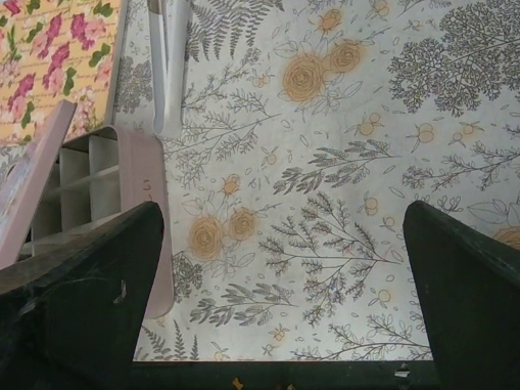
Identify whether the lid at (8, 221) is left or right of the gripper in the image.
=> left
if the hand moves 30 mm straight ahead, does it still fall short of the lid at (8, 221)
=> Yes.
